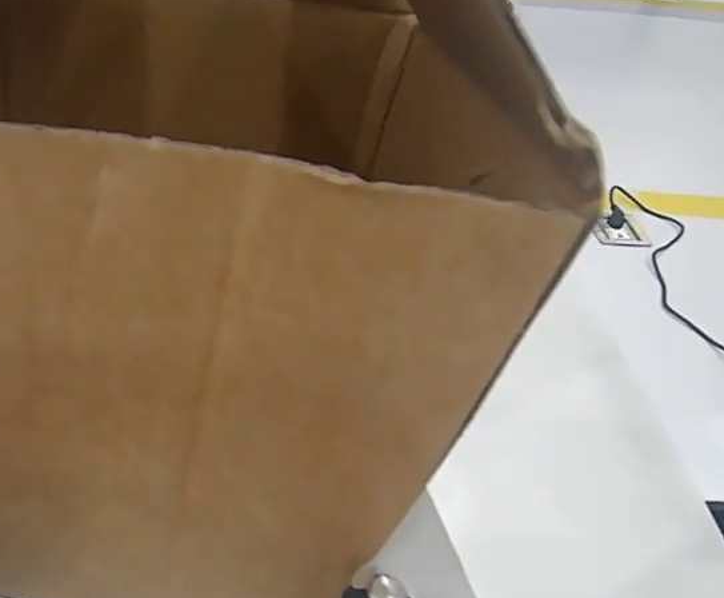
Let me check the distance from the spot at (559, 399) to the spot at (562, 292). Report lengths in mm. Number only. -> 98
Find the distance between the spot at (562, 292) and the camera. Report lengths in mm. Number only. -> 449
Less than 100 millimetres from the camera: is that where the carton located at (172, 359) is? Answer yes or no. -> yes
Please tell me the depth of the spot at (447, 405) as seen from the camera. Report lengths in mm. Number only. -> 77
Find how much deeper the spot at (559, 399) is than the spot at (64, 279) in this image. Report lengths in mm. Number only. -> 307
